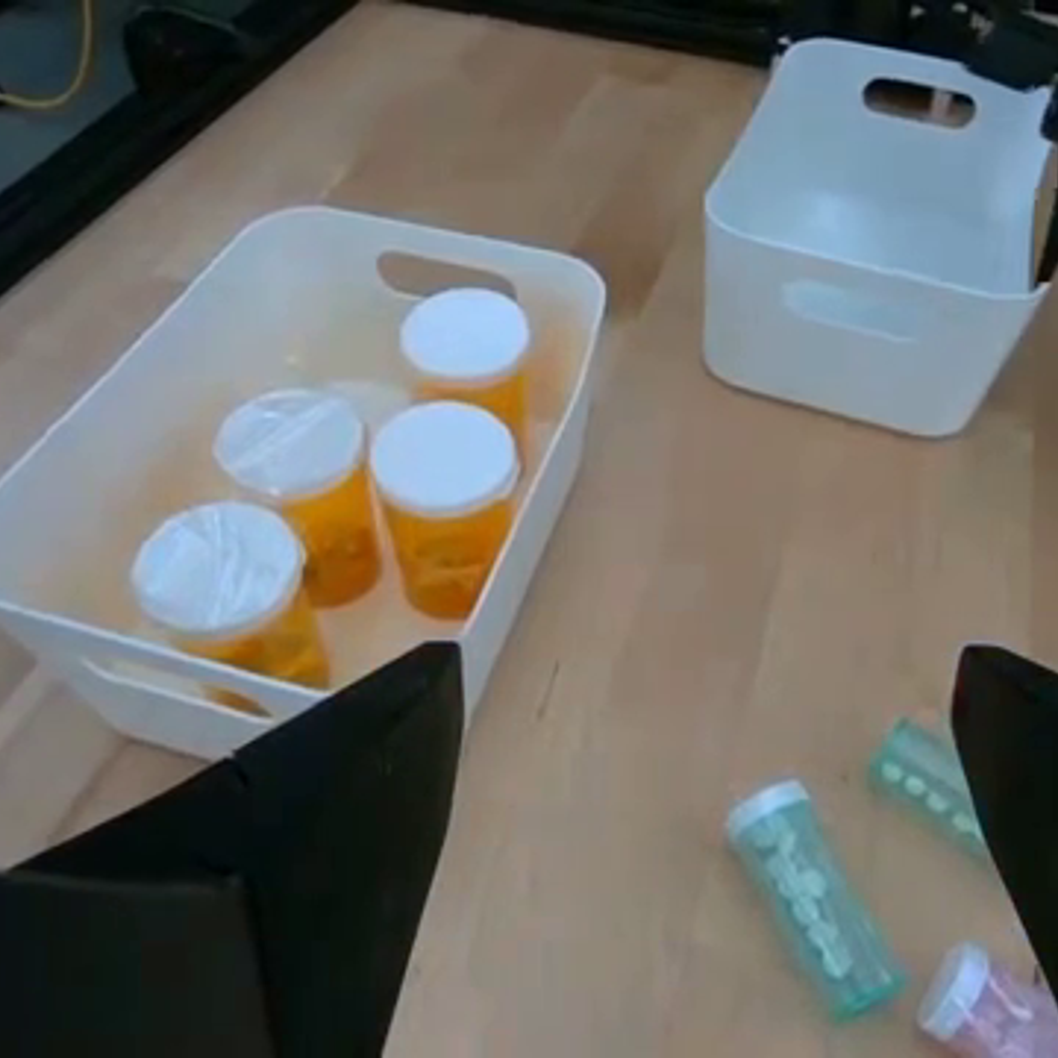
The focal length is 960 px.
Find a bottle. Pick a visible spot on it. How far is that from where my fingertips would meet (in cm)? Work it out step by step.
Where the fingertips would meet: at (707, 704), depth ≈ 11.0 cm
Bottle: at (216, 574), depth ≈ 26.0 cm
Forward = object depth - fingertip depth = 26.0 - 11.0 = 15.0 cm
Right of the fingertips ≈ -12.0 cm
Down from the fingertips ≈ -0.9 cm
Straight-line distance = √(forward² + right² + down²) = √(15.0² + (-12.0)² + (-0.9)²) = 19.2 cm
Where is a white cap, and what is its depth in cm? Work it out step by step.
Position in the image: (445, 459)
Edge pixels: (371, 458), (515, 458)
Span in the image = 515 - 371 = 144 px
Actual span ≈ 4.4 cm
Depth = focal length · actual span / span in the image = 960 · 4.4 / 144 = 29.3 cm
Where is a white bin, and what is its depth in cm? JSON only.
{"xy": [868, 207], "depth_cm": 52.1}
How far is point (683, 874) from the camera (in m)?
0.286
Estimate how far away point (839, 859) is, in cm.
29.1
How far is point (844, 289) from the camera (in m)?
0.362
